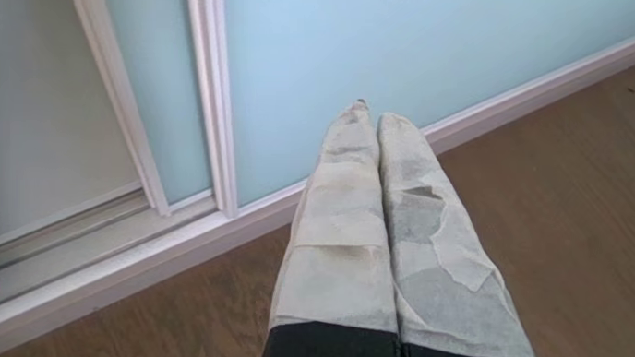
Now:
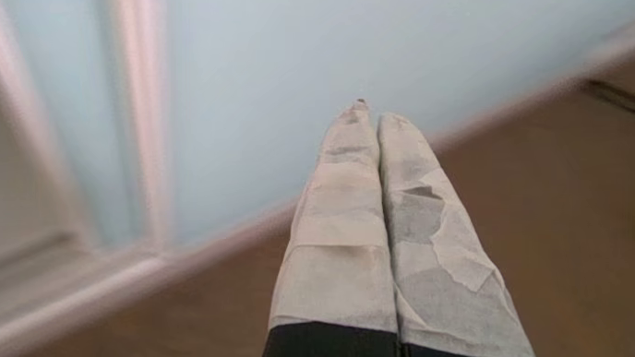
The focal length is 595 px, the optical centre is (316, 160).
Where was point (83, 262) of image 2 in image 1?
[151, 219]
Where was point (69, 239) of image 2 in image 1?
[140, 197]
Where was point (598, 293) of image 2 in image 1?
out of view
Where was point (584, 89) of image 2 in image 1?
out of view
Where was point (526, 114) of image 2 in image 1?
[610, 78]
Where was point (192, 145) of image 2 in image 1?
[255, 54]
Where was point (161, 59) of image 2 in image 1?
out of view
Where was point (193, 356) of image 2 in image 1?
[263, 318]
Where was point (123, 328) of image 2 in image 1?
[191, 289]
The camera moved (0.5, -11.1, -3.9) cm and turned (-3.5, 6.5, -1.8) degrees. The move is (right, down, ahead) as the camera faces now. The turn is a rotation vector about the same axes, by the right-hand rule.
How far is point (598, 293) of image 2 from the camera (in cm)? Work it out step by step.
Same point in image 1: out of view, so can't triangulate
Depth ≈ 100.4 cm
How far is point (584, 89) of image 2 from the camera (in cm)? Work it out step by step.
Same point in image 1: out of view, so can't triangulate
Depth ≈ 120.6 cm
